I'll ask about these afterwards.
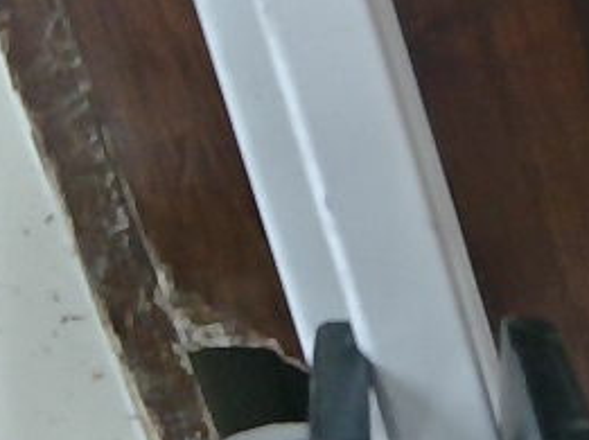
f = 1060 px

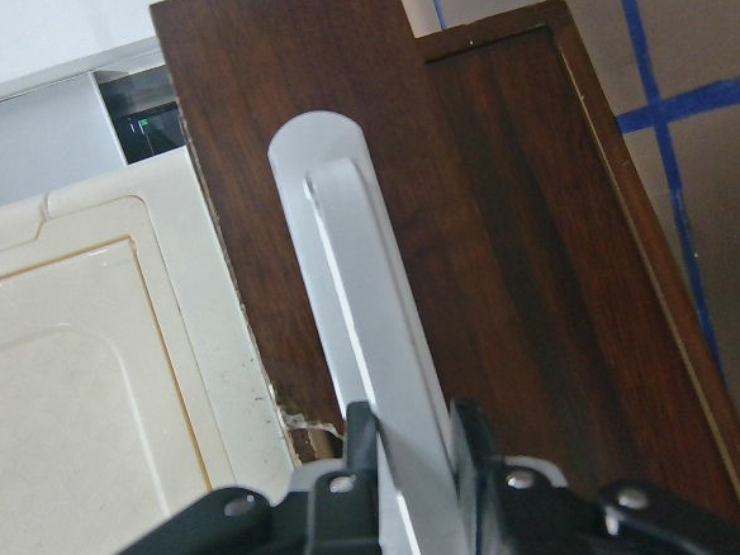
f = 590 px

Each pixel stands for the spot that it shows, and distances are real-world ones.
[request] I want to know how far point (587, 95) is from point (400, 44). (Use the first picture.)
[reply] 43 mm.
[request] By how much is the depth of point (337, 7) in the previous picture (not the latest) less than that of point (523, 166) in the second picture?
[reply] 153 mm.
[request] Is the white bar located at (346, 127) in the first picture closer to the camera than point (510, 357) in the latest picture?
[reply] Yes.
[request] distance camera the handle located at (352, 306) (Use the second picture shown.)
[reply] 144 mm.
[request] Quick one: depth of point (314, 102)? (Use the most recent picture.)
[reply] 184 mm.
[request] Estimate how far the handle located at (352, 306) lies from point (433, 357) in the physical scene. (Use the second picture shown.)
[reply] 46 mm.
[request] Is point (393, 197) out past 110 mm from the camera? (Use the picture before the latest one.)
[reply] Yes.
